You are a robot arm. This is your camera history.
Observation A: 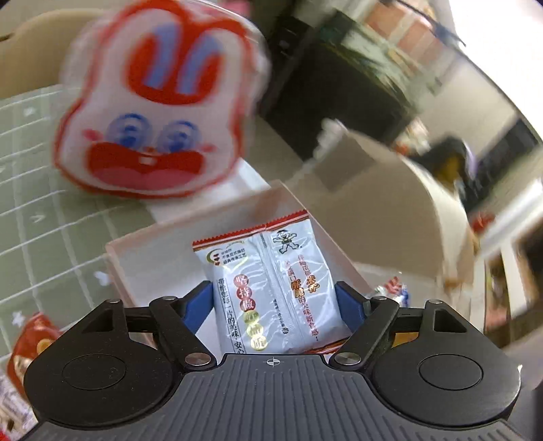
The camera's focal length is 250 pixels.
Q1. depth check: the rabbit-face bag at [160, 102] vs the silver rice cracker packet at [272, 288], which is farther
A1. The rabbit-face bag

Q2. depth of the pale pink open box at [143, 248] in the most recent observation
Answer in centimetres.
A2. Around 18.0 centimeters

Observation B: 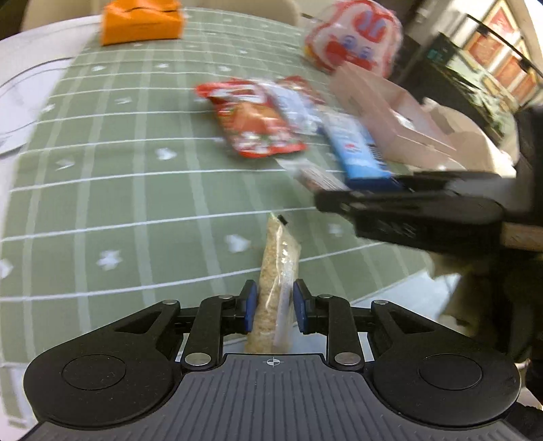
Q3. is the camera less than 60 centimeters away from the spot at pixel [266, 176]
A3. Yes

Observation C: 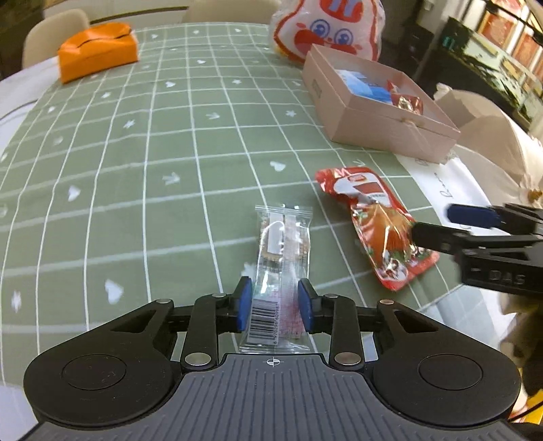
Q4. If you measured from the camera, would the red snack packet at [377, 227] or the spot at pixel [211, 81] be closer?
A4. The red snack packet at [377, 227]

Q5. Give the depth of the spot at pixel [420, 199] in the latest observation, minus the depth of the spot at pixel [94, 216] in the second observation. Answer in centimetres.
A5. 10.3 centimeters

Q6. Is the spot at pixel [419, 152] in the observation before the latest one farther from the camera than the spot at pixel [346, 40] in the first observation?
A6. No

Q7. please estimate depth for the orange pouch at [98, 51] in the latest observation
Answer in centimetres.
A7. Around 28.7 centimeters

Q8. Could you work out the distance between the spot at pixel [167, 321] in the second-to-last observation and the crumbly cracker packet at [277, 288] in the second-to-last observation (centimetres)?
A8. Around 6.5 centimeters

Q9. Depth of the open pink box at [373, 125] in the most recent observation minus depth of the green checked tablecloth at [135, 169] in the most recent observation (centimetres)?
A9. Around 6.2 centimeters

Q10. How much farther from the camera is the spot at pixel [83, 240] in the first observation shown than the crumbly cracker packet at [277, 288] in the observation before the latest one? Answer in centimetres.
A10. 6.7 centimeters

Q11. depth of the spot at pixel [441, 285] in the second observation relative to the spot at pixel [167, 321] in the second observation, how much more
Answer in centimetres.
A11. Around 18.9 centimeters

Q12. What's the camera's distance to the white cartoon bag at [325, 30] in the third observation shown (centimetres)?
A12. Around 35.7 centimeters

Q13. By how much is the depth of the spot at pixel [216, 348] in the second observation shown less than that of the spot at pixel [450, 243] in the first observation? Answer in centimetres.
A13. 36.2 centimeters

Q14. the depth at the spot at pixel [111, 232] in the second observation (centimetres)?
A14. Around 16.2 centimeters

